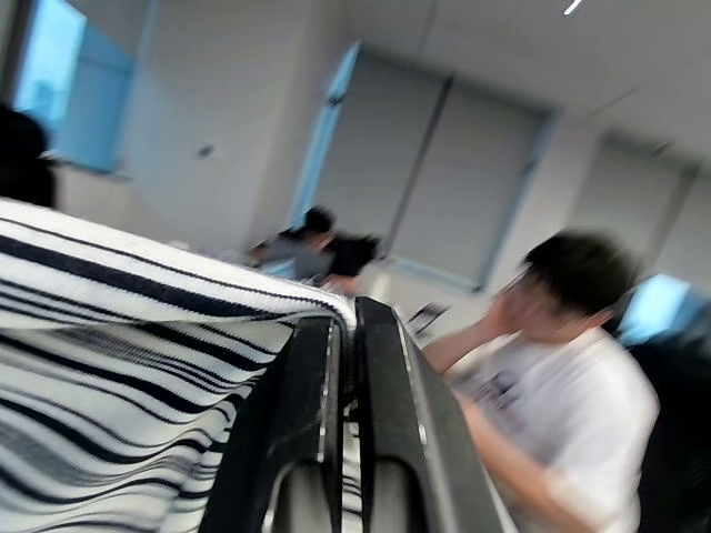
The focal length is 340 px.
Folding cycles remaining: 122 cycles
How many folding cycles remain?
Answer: 122 cycles
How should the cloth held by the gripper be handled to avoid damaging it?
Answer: Gently, without pulling or snagging it.
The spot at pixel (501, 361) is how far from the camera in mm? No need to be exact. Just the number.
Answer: 827
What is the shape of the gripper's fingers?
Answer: They are long and narrow.
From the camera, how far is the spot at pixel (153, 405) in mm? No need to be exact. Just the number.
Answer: 100
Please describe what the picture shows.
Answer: A black gripper holds a striped cloth in a bright indoor room, with a person in a white top seated nearby and another person in the background.
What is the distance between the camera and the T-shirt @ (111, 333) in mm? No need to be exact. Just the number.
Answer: 87
